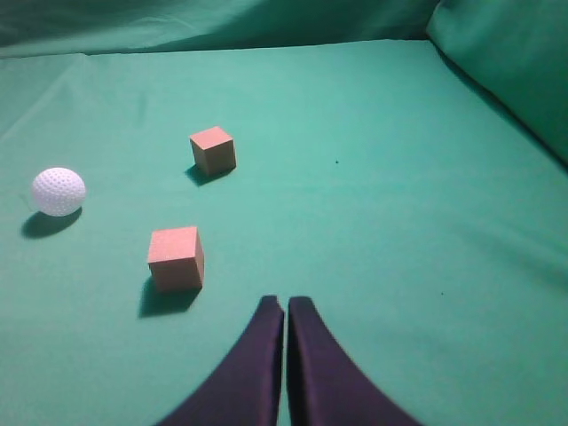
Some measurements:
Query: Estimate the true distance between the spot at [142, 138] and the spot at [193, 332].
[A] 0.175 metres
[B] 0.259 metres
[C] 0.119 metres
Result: [B] 0.259 metres
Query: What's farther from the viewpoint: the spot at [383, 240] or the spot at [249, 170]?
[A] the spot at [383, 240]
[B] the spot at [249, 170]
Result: [B] the spot at [249, 170]
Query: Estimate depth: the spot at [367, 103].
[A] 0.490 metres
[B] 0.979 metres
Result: [A] 0.490 metres
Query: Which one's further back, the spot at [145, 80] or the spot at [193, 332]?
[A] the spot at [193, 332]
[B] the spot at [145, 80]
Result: [B] the spot at [145, 80]
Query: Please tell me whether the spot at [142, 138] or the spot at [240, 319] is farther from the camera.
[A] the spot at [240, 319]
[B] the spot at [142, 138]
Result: [B] the spot at [142, 138]
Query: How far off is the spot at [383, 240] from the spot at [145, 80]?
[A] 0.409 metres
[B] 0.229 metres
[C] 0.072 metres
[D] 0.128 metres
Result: [A] 0.409 metres
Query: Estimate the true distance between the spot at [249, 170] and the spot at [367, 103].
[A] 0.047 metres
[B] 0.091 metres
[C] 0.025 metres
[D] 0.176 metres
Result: [D] 0.176 metres
